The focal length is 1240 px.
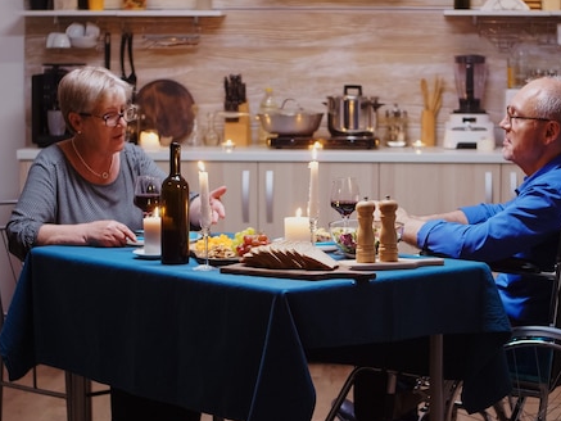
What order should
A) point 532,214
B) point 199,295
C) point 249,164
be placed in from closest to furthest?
point 199,295, point 532,214, point 249,164

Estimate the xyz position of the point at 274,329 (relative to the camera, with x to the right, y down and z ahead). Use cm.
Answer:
(-1, 23, 243)

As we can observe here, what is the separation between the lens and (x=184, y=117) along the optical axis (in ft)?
18.8

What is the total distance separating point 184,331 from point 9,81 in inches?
134

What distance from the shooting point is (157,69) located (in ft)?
18.9

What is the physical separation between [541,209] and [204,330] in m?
0.99

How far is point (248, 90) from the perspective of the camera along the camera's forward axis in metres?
5.74

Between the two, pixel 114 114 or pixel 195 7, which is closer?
pixel 114 114

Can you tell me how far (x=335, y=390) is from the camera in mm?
4874

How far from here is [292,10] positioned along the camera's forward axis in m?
5.67

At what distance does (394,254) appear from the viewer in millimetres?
2727

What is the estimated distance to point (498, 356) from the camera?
2.86 meters

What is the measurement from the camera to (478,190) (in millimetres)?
5202

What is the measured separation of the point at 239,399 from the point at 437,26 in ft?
11.1

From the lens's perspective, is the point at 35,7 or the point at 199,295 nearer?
the point at 199,295

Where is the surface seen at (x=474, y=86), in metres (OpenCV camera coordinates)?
(0.86, -0.55, 5.49)

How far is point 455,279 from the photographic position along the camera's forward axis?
8.97ft

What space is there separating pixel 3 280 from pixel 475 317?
3.48 meters

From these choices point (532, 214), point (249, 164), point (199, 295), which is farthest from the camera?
point (249, 164)

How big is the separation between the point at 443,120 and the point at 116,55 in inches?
60.6

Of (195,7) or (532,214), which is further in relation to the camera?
(195,7)

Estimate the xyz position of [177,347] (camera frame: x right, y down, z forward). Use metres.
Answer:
(-0.22, 0.30, 2.71)

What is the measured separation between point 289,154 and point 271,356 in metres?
2.88
